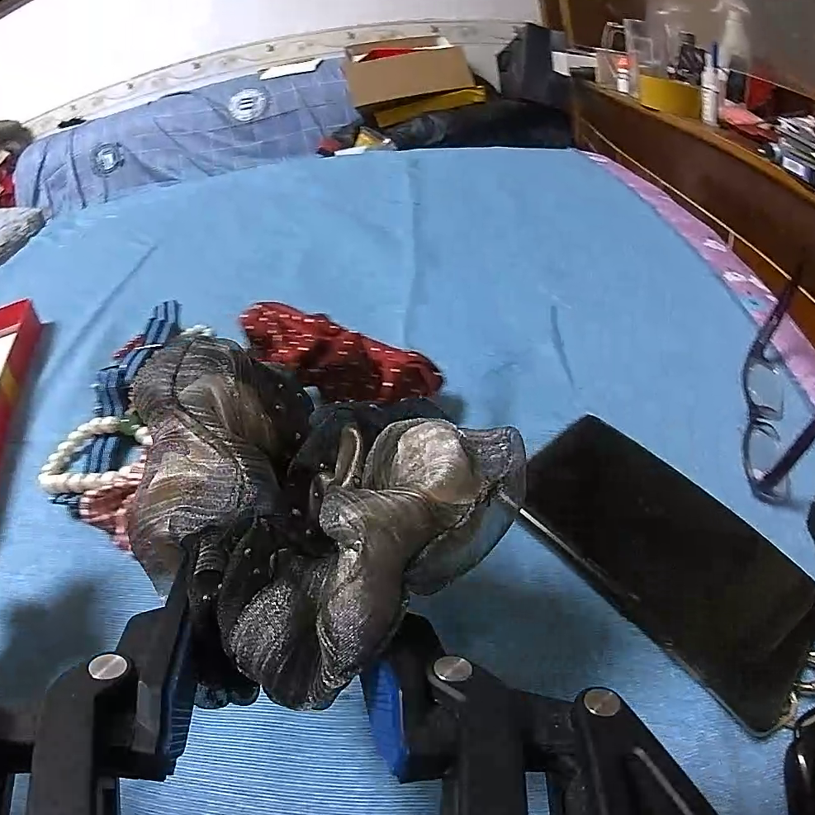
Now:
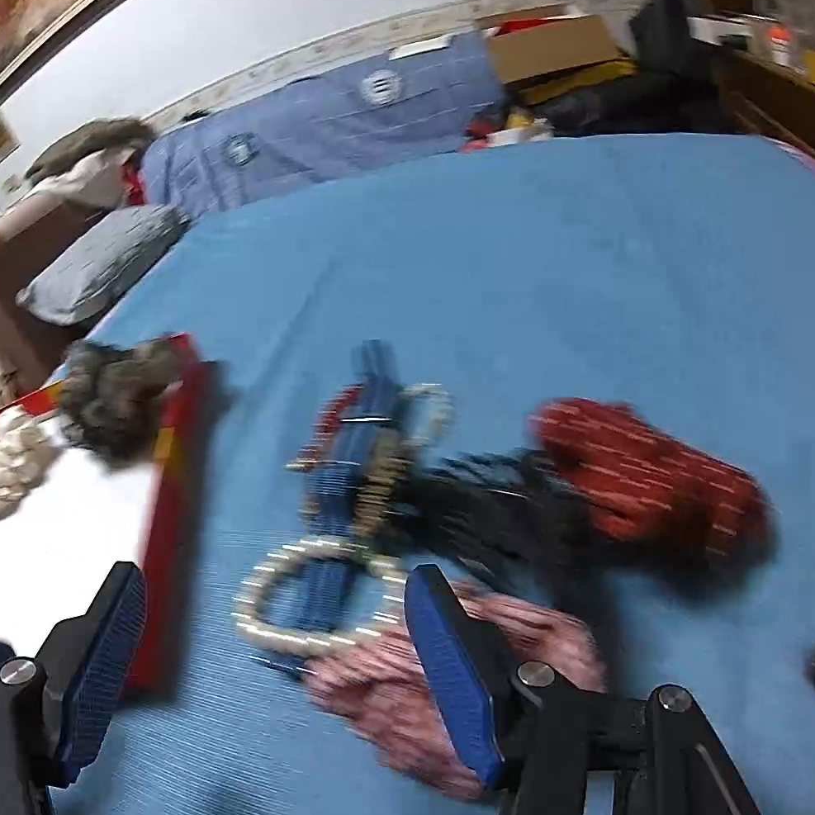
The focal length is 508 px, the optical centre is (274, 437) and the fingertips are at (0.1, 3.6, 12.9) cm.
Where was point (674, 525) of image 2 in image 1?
[346, 383]
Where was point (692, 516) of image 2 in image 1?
[357, 376]
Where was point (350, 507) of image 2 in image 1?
[124, 400]
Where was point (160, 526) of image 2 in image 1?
out of view
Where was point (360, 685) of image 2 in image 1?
[114, 500]
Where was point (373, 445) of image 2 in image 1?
[146, 360]
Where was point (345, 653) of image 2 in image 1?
[105, 483]
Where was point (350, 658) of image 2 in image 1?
[108, 481]
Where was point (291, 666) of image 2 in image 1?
[73, 501]
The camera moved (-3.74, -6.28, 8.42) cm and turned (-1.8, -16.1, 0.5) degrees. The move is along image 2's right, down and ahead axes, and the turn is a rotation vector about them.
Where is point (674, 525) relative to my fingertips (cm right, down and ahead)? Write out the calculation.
Same point in image 1: (346, 383)
Lens distortion: too large to triangulate
Depth ≈ 12.6 cm
Right of the camera ≈ 13.1 cm
Down from the camera ≈ 2.9 cm
Offset = (right, down, depth) - fingertips = (13.1, 2.9, 12.6) - (0.1, 3.6, 12.9) = (13.0, -0.7, -0.3) cm
Would closing now pinch that exact spot? no
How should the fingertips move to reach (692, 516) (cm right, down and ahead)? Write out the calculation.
Same point in image 1: (357, 376)
Lens distortion: too large to triangulate
Depth ≈ 12.5 cm
Right of the camera ≈ 14.0 cm
Down from the camera ≈ 2.6 cm
Offset = (right, down, depth) - fingertips = (14.0, 2.6, 12.5) - (0.1, 3.6, 12.9) = (13.9, -1.0, -0.4) cm
Would closing now pinch that exact spot? no
